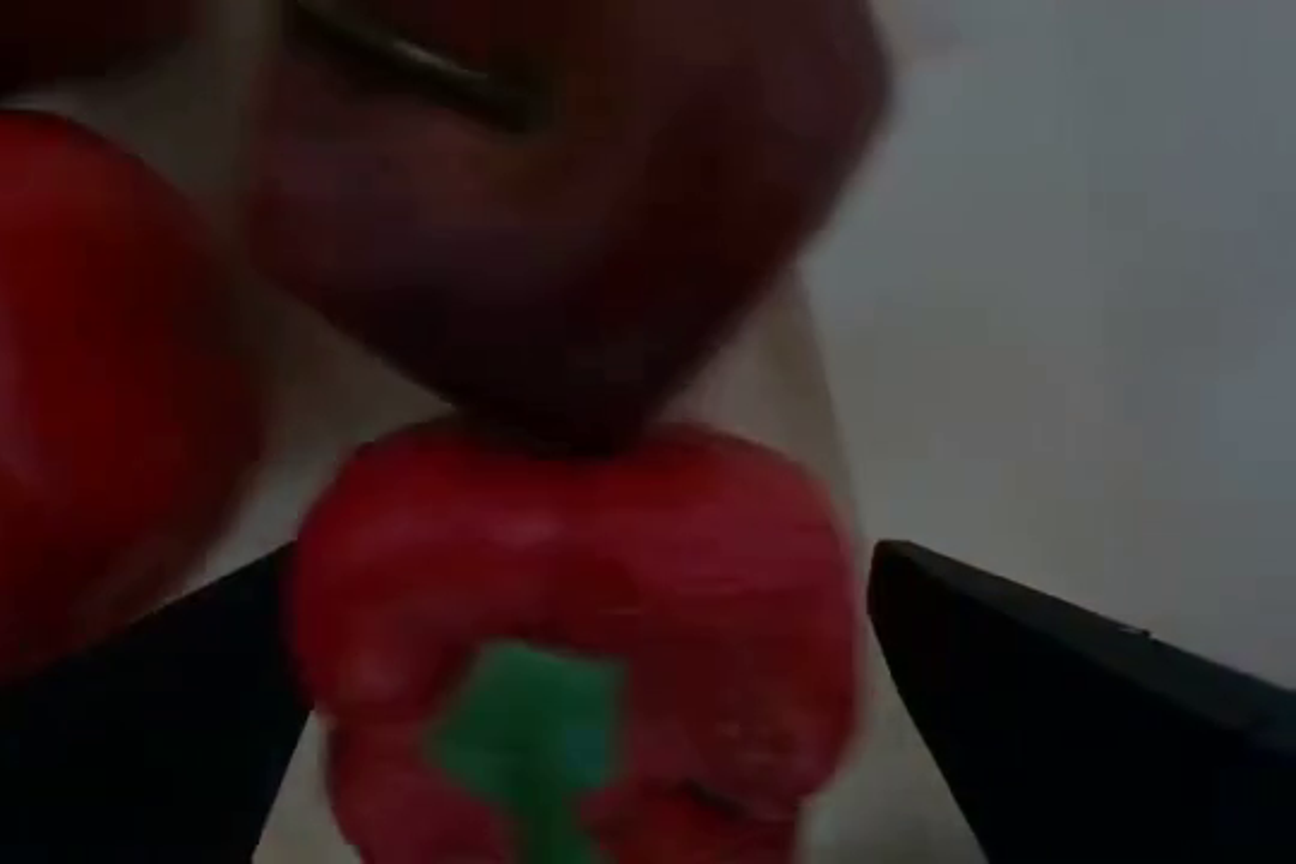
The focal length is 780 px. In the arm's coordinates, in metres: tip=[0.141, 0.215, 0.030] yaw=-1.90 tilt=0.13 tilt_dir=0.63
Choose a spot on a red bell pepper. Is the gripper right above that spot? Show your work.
Red bell pepper: at (558, 596)
Where the gripper would land: (609, 570)
Offset right in the picture ≈ -0.004 m
Offset up in the picture ≈ 0.012 m (measured in the arm's xy plane; from this camera angle, the point appears below the landing spot)
Picture right, in the arm's axes = (cos(yaw), sin(yaw)) = (cos(-1.90), sin(-1.90)) = (-0.323, -0.946)
Picture up, in the arm's axes = (-sin(yaw), cos(yaw)) = (0.946, -0.323)
Move = offset right * picture right + offset up * picture up = -0.004 * (-0.323, -0.946) + 0.012 * (0.946, -0.323) = (0.013, 0.000) m
New position = tip + move = (0.141, 0.215) + (0.013, 0.000) = (0.154, 0.215) m
Length of the move = sqrt(0.013^2 + 0.000^2) = 0.013 m
Lined up (within 0.02 m)? 0.013 < 0.02, so yes
